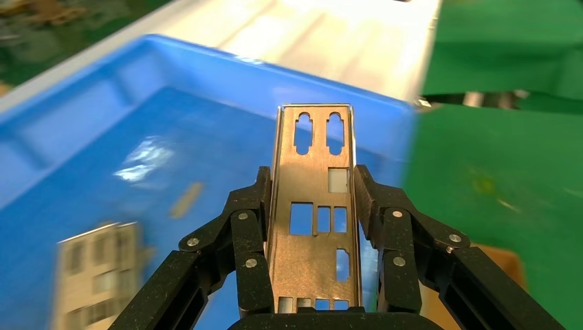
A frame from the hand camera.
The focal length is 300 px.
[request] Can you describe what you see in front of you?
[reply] My black gripper is holding a flat metal plate with several cut-outs upright between its fingers. Behind it is a blue plastic bin with a similar metal piece lying in it, out of focus. Green surfaces and a pale ribbed surface are visible beyond the bin.
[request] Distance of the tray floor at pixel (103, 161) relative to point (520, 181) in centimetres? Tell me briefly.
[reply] Straight line: 72.8 centimetres.
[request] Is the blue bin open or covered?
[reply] The blue bin is open at the top, with no lid on it.
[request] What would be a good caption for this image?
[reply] Gripper holding a metal plate by a blue bin
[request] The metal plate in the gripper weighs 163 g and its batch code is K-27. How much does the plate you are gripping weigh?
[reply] 163 g
